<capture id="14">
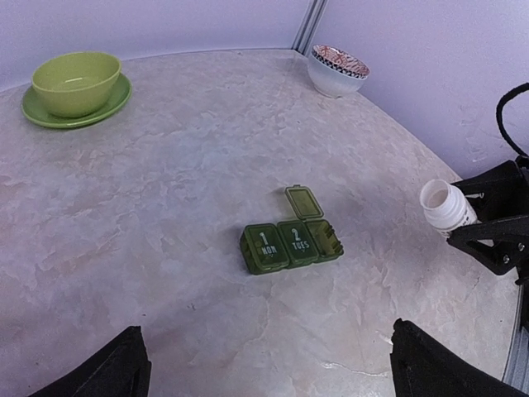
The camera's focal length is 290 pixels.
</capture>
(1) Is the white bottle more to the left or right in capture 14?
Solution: right
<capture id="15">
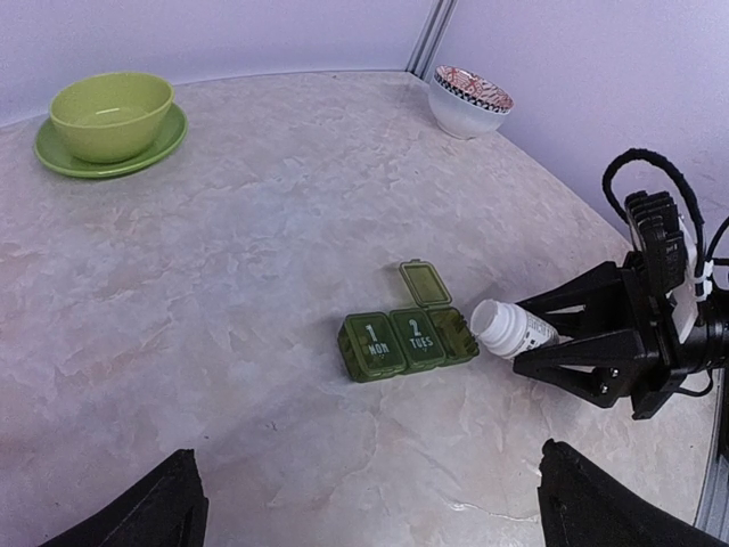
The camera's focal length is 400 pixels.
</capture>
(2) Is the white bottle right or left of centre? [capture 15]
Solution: right
